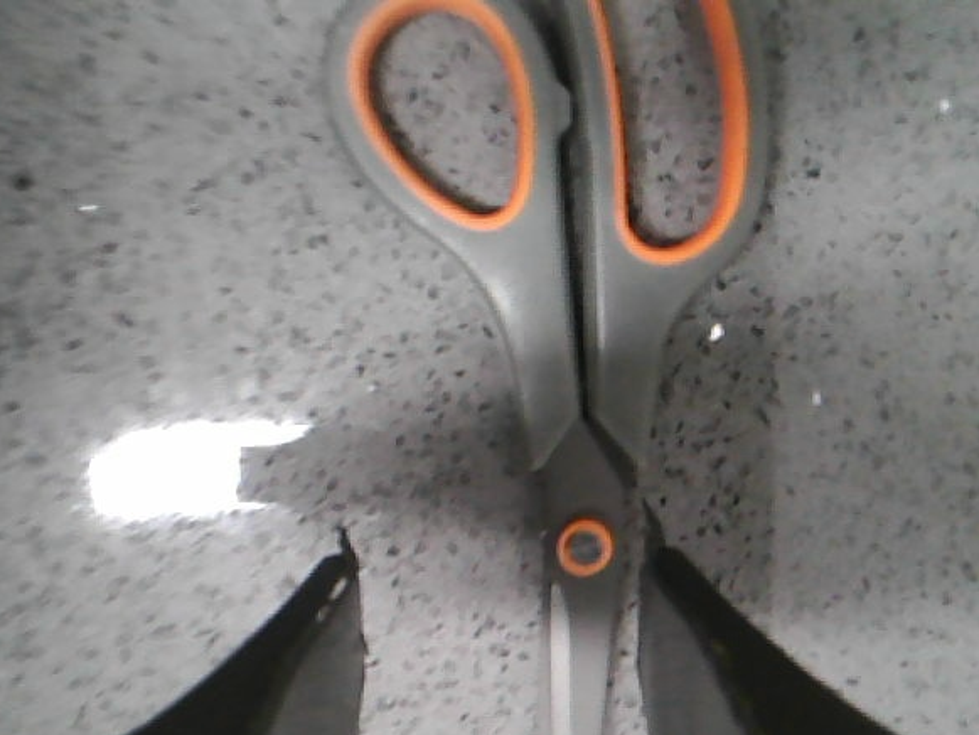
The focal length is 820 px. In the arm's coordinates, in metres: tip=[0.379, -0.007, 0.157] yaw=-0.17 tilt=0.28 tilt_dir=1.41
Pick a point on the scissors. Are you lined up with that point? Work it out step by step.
Scissors: pixel (551, 337)
Going straight down, the gripper lands at: (506, 529)
Offset right in the picture: about 0.010 m
Offset up in the picture: about 0.038 m
Picture right, in the arm's axes = (cos(yaw), sin(yaw)) = (cos(-0.17), sin(-0.17)) = (0.986, -0.169)
Picture up, in the arm's axes = (-sin(yaw), cos(yaw)) = (0.169, 0.986)
Move = offset right * picture right + offset up * picture up = 0.010 * (0.986, -0.169) + 0.038 * (0.169, 0.986) = (0.016, 0.036) m
New position = tip + move = (0.379, -0.007) + (0.016, 0.036) = (0.395, 0.029) m
Distance to move = sqrt(0.016^2 + 0.036^2) = 0.039 m
Lined up (within 0.02 m)? 0.039 >= 0.02, so no
